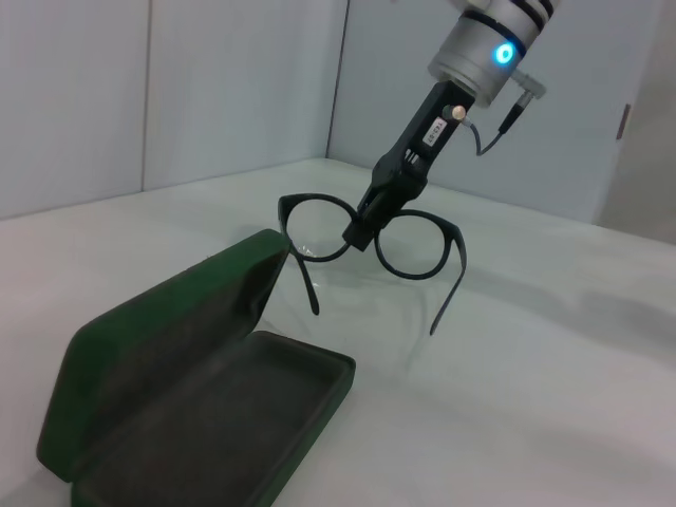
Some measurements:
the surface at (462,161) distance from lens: 0.872 m
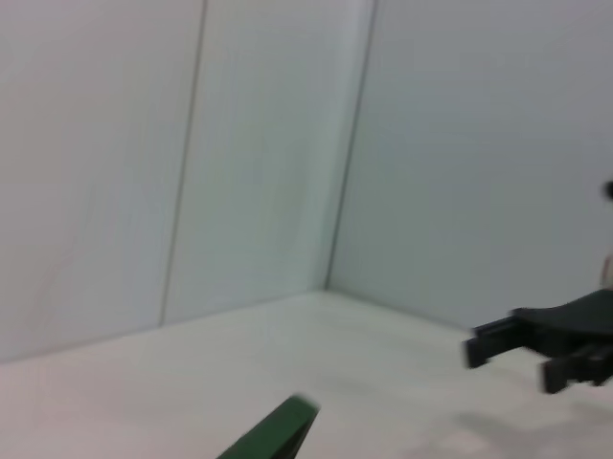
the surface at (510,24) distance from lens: 0.799 m
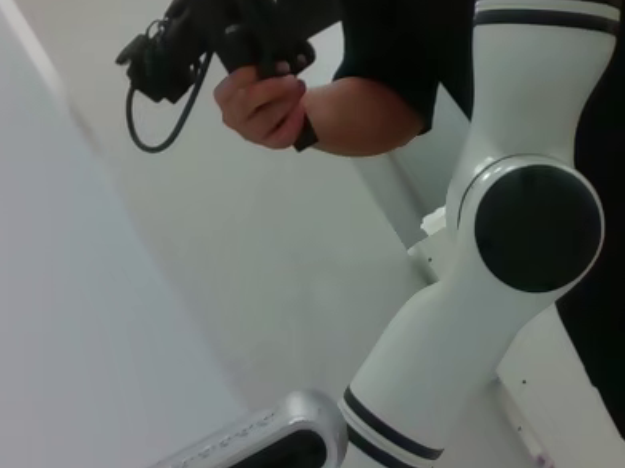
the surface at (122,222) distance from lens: 0.783 m
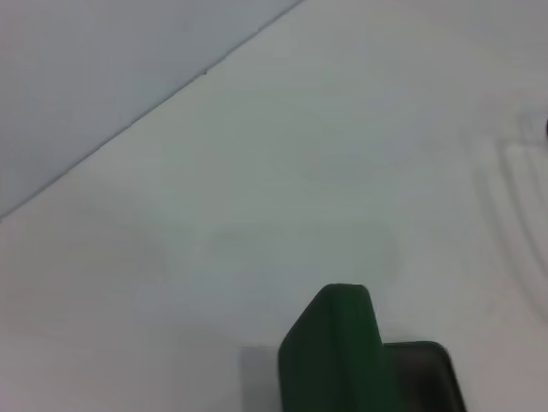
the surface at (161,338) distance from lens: 0.288 m
